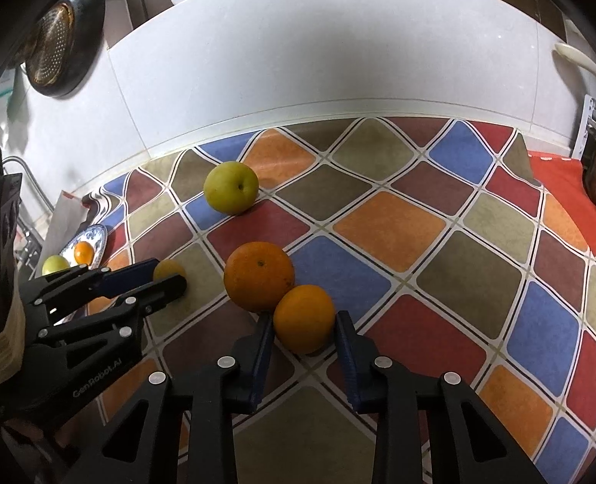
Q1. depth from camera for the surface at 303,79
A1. About 21.9cm.

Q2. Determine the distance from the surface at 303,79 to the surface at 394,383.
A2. About 27.8cm.

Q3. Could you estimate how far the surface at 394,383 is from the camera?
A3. About 6.1cm.

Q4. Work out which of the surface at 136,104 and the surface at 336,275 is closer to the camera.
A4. The surface at 336,275.

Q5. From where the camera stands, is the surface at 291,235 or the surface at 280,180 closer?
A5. The surface at 291,235.

